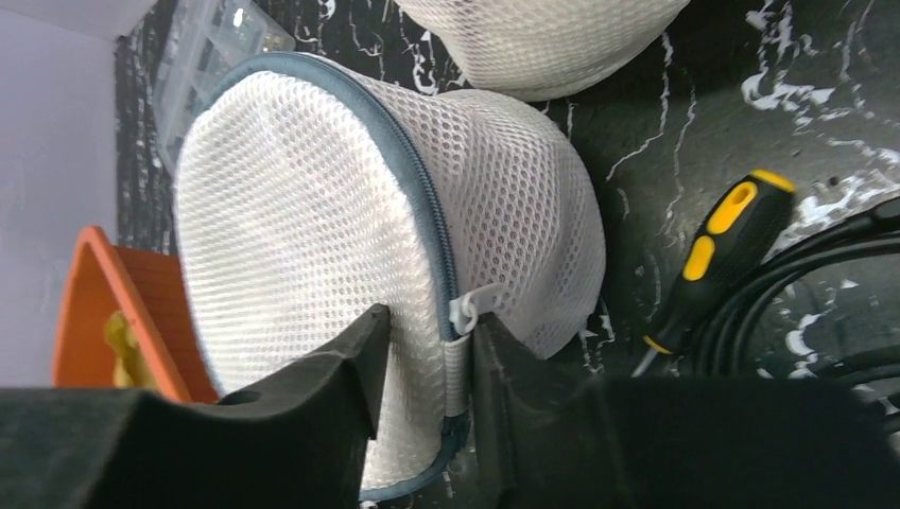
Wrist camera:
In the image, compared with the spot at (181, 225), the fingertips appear lower.
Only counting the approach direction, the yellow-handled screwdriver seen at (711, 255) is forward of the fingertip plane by 3.5 centimetres.
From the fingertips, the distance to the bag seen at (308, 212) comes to 5.3 centimetres.
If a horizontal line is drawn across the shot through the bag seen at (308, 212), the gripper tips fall below it.
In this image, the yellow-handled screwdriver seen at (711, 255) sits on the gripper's right.
